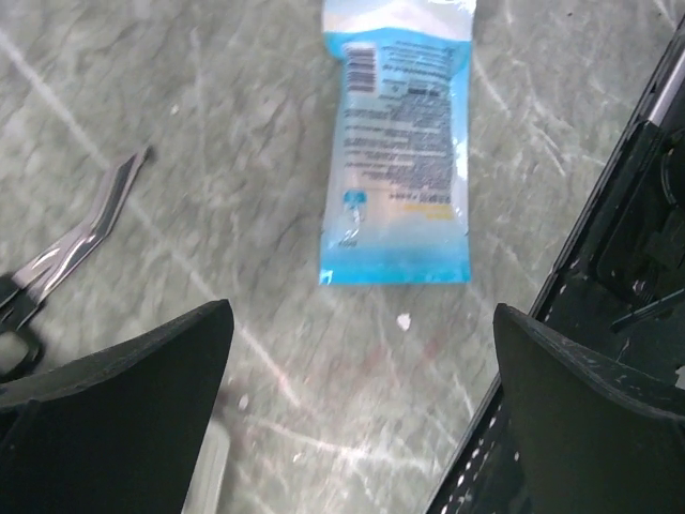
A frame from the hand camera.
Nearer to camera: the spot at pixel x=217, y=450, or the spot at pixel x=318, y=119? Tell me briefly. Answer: The spot at pixel x=217, y=450.
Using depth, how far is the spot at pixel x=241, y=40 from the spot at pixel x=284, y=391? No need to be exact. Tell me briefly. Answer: Just about 21 cm.
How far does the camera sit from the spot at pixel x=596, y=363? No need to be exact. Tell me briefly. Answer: Its depth is about 9 cm.
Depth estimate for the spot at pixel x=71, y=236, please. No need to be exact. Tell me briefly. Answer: 26 cm.
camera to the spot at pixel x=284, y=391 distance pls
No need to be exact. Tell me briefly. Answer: That's 28 cm.
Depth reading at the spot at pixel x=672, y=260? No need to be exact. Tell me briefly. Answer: Looks like 29 cm.
